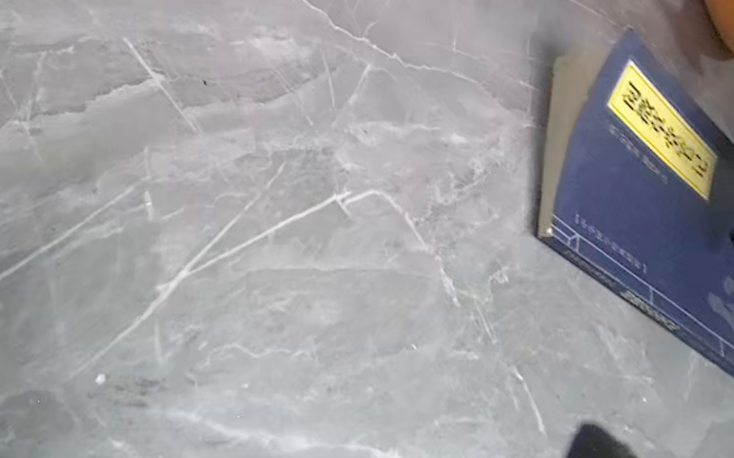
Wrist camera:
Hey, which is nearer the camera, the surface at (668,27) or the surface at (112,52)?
The surface at (112,52)
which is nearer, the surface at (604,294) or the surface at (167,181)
The surface at (167,181)
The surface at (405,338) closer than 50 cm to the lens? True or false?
True
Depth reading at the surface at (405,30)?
35.3 cm
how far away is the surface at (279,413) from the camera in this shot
24.5 cm
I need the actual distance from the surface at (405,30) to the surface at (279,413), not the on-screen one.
20.4 cm
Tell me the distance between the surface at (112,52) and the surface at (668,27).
43.6 cm
